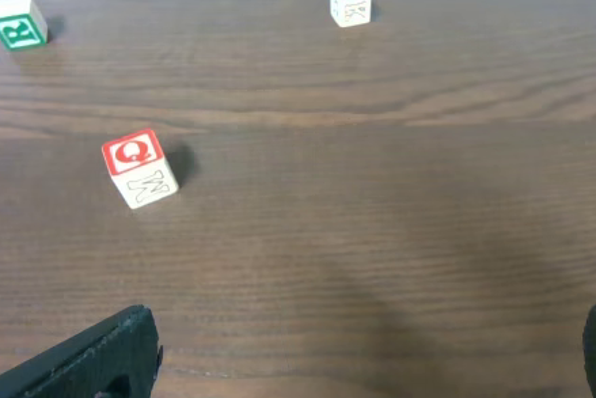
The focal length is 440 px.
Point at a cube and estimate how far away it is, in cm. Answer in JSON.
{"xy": [137, 163], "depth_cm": 25.1}
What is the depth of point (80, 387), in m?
0.074
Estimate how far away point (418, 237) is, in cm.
25.6
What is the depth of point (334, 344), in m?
0.215
